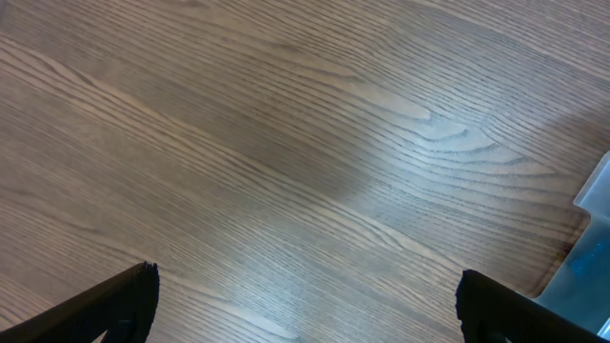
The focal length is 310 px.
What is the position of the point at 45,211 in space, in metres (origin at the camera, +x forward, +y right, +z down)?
(0.370, -0.316, 0.047)

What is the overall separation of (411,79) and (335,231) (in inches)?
6.81

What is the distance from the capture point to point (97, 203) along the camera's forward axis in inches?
14.21

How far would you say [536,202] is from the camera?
11.99 inches

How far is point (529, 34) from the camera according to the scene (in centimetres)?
28.6

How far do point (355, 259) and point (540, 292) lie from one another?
19.0 centimetres

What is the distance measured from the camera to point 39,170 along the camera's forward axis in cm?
36.3

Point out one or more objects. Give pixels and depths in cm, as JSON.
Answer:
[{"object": "container", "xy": [595, 237], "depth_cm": 29.6}]

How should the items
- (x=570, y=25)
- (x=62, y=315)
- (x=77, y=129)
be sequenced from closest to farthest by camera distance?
(x=62, y=315), (x=570, y=25), (x=77, y=129)

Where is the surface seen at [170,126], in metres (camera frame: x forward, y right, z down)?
(0.338, -0.150, -0.051)

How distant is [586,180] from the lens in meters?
0.296

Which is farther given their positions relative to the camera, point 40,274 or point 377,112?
point 40,274

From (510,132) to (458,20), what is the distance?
0.119 meters

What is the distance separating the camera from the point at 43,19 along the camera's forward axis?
0.339 m

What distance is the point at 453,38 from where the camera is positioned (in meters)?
0.294

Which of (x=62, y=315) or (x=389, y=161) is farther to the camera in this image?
(x=389, y=161)

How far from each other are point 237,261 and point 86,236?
0.189 m

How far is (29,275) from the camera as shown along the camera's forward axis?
1.261 ft
